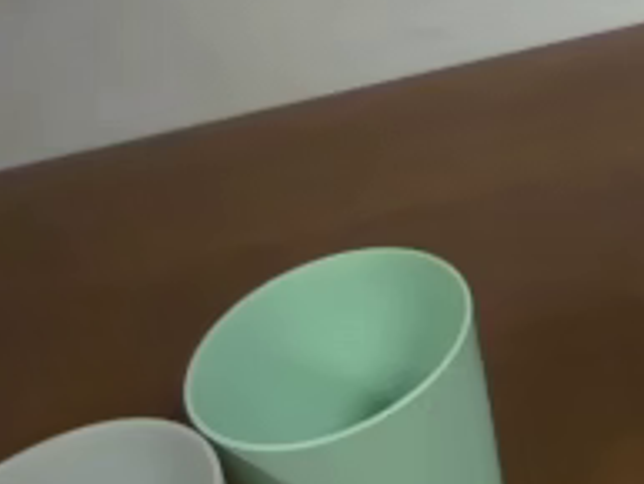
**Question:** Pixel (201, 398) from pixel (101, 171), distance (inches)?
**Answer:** 14.8 in

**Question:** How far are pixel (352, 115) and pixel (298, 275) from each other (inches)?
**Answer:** 11.9 in

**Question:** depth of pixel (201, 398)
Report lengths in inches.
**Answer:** 11.7 in

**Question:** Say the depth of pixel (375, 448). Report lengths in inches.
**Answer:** 10.4 in

